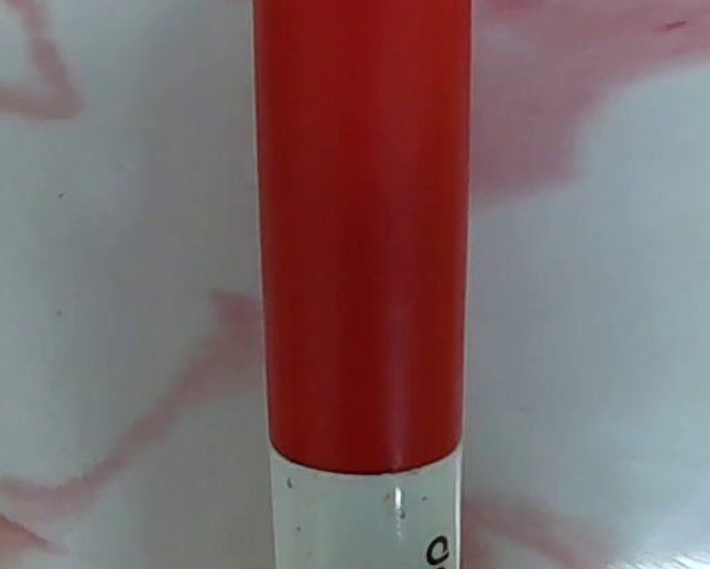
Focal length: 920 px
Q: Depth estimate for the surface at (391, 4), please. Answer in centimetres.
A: Looks like 6 centimetres.
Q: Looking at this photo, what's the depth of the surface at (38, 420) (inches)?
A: 4 inches, roughly.
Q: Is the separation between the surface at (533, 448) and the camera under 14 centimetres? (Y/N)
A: Y.
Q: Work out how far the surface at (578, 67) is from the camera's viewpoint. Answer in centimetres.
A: 8 centimetres, roughly.
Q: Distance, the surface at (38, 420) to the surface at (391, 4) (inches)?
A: approx 2 inches
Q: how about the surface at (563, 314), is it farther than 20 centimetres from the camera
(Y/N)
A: N.
